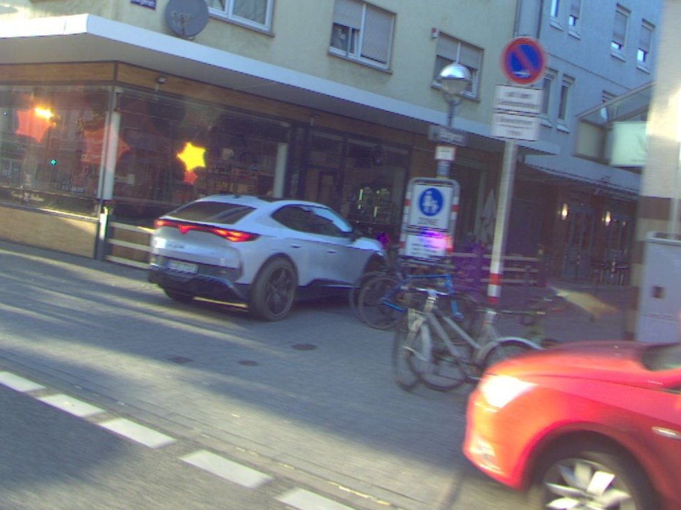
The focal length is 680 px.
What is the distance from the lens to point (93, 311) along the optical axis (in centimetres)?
841

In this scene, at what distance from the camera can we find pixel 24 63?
1348 centimetres

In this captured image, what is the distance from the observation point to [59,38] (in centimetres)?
1069

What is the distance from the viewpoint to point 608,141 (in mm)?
9936

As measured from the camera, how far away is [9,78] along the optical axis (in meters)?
13.9

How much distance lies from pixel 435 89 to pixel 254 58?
6.25 meters

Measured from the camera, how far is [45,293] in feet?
30.4

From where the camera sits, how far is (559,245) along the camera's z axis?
24574 mm

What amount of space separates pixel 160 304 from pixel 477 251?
10154 mm

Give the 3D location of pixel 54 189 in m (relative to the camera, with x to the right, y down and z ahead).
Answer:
(-7.13, -1.55, 16.34)

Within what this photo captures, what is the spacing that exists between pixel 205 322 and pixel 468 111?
43.9ft

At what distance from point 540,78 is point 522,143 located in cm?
57

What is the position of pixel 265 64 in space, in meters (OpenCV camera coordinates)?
(-1.40, -3.41, 12.44)

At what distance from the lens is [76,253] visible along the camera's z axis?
41.4ft

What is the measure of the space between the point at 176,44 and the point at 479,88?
1154 centimetres

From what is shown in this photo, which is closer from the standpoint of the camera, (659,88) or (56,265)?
(659,88)

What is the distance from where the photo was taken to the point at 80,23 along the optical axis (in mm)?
10103

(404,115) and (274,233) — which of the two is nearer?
(274,233)

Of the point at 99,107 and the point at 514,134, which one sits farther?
the point at 99,107

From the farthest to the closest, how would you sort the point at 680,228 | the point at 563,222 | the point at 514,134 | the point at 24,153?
the point at 563,222, the point at 24,153, the point at 680,228, the point at 514,134

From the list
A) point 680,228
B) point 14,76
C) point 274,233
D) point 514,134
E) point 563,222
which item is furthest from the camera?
point 563,222

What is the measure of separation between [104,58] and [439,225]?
694 centimetres

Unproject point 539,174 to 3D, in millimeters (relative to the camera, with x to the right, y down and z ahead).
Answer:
(5933, -2364, 20946)
